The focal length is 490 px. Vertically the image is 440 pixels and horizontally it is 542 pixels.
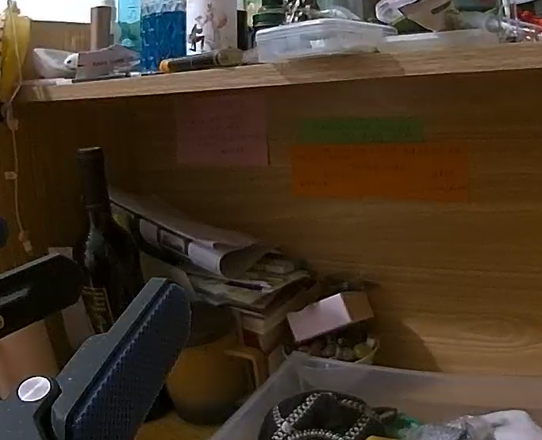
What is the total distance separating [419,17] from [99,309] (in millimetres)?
394

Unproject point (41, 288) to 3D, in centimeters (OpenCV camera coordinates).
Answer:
(-8.0, 2.5, 15.5)

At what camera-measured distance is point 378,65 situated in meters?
0.273

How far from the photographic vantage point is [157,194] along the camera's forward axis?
0.704 meters

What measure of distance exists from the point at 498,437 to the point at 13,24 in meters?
0.603

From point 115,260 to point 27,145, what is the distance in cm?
19.3

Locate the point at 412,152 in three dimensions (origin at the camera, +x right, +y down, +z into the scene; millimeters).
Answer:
(146, -70, 493)

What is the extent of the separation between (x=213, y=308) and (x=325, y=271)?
0.486 ft

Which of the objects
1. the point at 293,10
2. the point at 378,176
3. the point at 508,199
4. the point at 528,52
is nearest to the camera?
the point at 528,52

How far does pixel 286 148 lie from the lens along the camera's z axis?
1.876ft

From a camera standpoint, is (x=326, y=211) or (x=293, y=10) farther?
(x=326, y=211)

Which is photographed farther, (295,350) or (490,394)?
(295,350)

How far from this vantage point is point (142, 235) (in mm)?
541

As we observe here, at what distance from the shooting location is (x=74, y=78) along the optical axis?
0.438 m

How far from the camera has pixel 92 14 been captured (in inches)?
17.93

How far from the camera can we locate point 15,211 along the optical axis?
526 millimetres

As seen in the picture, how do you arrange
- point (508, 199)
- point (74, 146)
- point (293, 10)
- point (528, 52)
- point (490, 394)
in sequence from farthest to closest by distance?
point (74, 146)
point (508, 199)
point (490, 394)
point (293, 10)
point (528, 52)

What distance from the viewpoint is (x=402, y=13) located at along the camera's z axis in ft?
0.852

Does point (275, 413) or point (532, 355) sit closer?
point (275, 413)

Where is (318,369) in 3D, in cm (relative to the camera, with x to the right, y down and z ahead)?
(4.2, 15.0, 47.7)

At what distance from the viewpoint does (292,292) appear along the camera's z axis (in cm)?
55.8

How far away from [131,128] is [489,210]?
50.4 cm

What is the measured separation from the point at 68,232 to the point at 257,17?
0.379 meters
